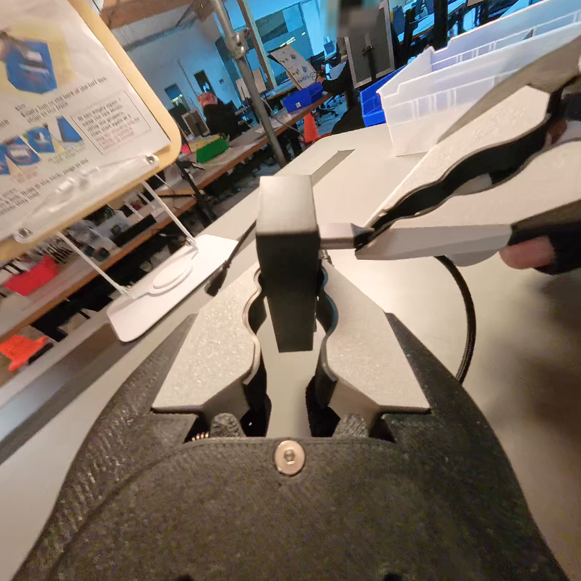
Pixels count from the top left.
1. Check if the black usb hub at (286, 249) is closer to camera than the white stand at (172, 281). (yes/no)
Yes
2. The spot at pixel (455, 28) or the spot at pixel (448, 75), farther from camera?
The spot at pixel (455, 28)
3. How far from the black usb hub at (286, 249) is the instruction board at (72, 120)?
43.5cm
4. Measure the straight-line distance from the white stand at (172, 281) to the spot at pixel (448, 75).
47.4cm
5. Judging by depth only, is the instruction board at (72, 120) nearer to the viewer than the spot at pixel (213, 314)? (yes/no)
No
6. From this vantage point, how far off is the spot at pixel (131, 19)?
489.5cm
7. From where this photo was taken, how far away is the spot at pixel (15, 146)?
31.2cm
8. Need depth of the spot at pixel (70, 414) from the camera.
28.3cm
